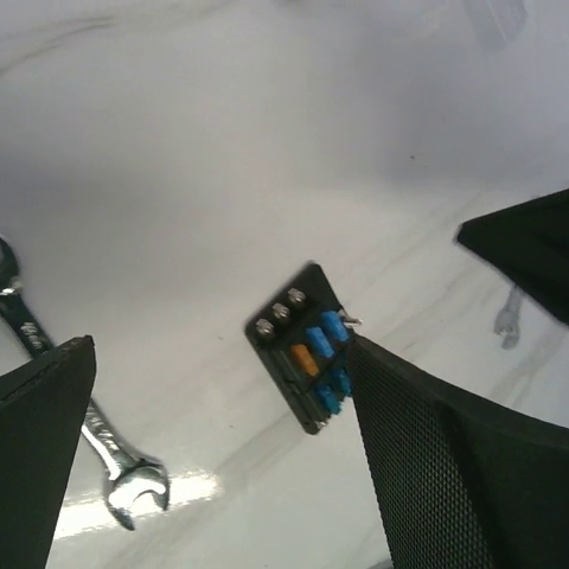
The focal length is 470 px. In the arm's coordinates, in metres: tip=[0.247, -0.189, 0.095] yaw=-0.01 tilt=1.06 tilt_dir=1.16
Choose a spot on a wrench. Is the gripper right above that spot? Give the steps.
Wrench: at (134, 474)
Spot straight below the gripper: (103, 332)
Gap right in the picture ~ 0.015 m
Gap up in the picture ~ -0.068 m
Picture right, in the arm's axes = (cos(yaw), sin(yaw)) = (cos(-0.01), sin(-0.01)) = (1.000, -0.010)
Picture up, in the arm's axes = (-sin(yaw), cos(yaw)) = (0.010, 1.000)
Move = gap right * picture right + gap up * picture up = 0.015 * (1.000, -0.010) + (-0.068) * (0.010, 1.000) = (0.014, -0.068) m
New position = tip + move = (0.247, -0.189) + (0.014, -0.068) = (0.261, -0.257) m
Distance to move = sqrt(0.014**2 + (-0.068)**2) = 0.069 m
Lined up (within 0.02 m)? 0.069 >= 0.02, so no
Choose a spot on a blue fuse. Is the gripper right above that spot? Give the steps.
Blue fuse: at (319, 343)
Spot straight below the gripper: (103, 332)
Gap right in the picture ~ 0.118 m
Gap up in the picture ~ -0.008 m
Picture right, in the arm's axes = (cos(yaw), sin(yaw)) = (cos(-0.01), sin(-0.01)) = (1.000, -0.010)
Picture up, in the arm's axes = (-sin(yaw), cos(yaw)) = (0.010, 1.000)
Move = gap right * picture right + gap up * picture up = 0.118 * (1.000, -0.010) + (-0.008) * (0.010, 1.000) = (0.118, -0.009) m
New position = tip + move = (0.247, -0.189) + (0.118, -0.009) = (0.365, -0.198) m
Distance to move = sqrt(0.118**2 + (-0.009)**2) = 0.118 m
Lined up (within 0.02 m)? 0.118 >= 0.02, so no
